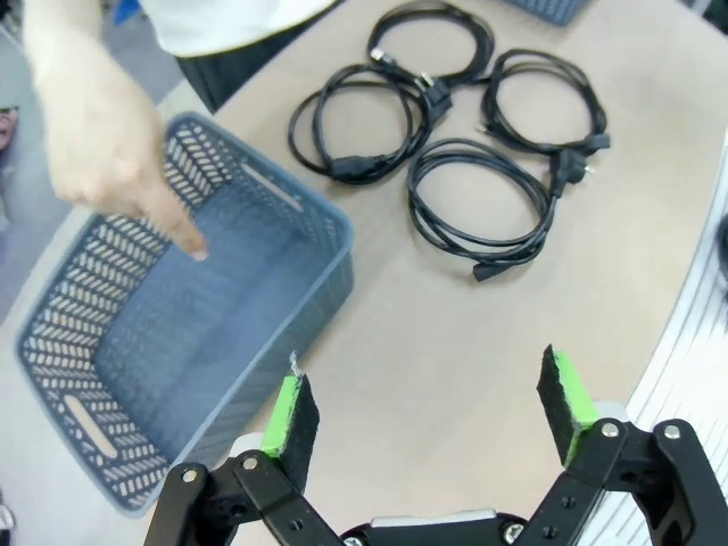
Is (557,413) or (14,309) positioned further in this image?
(14,309)

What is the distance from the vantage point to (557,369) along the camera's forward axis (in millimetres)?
118

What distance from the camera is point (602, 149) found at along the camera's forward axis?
436mm

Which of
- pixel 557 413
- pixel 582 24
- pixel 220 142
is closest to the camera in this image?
pixel 557 413

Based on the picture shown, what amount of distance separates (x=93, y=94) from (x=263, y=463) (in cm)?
24.7

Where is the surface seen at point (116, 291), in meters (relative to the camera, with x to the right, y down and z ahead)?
(-0.281, 0.014, 0.407)

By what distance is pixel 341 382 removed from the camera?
1.290 ft

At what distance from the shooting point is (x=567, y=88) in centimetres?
46.3

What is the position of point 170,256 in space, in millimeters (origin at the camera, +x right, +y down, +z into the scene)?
(-226, -26, 441)

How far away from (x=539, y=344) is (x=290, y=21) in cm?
51.7

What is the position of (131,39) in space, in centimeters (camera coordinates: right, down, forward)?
(-129.4, -132.6, 174.4)

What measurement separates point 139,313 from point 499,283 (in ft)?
1.311

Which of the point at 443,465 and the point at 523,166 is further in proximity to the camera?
the point at 523,166

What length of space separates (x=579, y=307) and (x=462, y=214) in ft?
0.525

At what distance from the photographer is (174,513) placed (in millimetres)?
78

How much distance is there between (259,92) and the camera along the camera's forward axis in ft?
1.628

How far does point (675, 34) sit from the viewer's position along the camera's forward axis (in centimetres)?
48.7

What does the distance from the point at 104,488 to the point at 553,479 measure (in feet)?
1.364

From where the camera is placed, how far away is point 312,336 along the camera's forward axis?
15.11 inches

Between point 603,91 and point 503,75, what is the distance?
0.149 meters

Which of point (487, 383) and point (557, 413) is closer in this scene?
point (557, 413)

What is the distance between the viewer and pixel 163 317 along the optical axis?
42.3 cm

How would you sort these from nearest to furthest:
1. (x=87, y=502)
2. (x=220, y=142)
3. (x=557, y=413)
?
(x=557, y=413) → (x=220, y=142) → (x=87, y=502)
